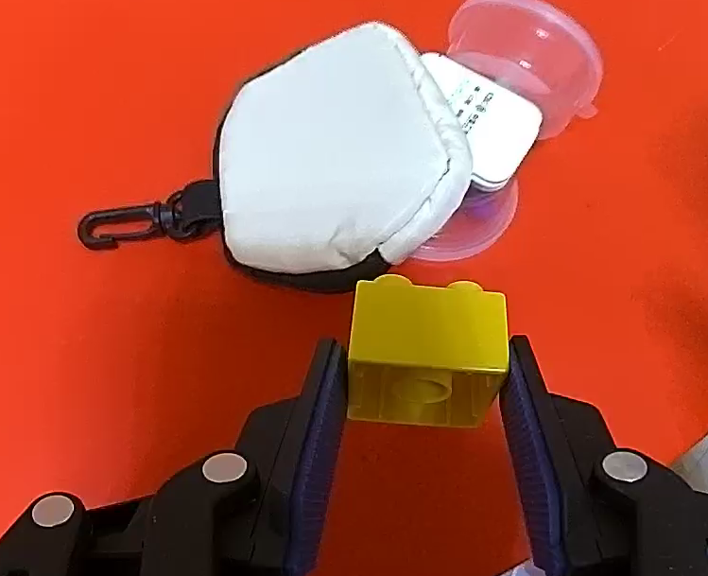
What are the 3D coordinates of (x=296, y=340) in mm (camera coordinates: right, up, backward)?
(-17, -16, -174)

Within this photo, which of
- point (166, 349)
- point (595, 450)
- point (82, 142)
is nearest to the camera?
point (595, 450)

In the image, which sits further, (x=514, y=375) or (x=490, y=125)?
(x=490, y=125)

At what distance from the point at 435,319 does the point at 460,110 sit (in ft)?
0.29

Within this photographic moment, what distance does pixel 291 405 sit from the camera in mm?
104

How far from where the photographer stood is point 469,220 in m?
0.19

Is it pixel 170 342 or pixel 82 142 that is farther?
pixel 82 142

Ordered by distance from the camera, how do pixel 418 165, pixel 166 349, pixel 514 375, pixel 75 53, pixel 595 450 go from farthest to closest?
1. pixel 75 53
2. pixel 166 349
3. pixel 418 165
4. pixel 514 375
5. pixel 595 450

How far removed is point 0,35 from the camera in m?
0.22

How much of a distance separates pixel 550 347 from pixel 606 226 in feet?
0.19

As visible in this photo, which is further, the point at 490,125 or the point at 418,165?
the point at 490,125

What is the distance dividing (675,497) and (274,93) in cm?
16.0

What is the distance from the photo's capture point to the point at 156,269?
0.588 feet

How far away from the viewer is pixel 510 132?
6.90 inches

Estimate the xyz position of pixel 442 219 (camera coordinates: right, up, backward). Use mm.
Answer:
(23, 18, -149)

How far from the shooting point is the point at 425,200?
0.14 m

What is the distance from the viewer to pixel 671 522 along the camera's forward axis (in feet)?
0.21

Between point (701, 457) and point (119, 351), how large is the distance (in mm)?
722

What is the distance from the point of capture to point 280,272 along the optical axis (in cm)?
16.5

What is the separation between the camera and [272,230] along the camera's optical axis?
16.3 cm

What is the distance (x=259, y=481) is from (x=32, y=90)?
0.20 m

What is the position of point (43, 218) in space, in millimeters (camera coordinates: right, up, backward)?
(-110, 21, -183)

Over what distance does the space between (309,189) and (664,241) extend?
13.8 centimetres
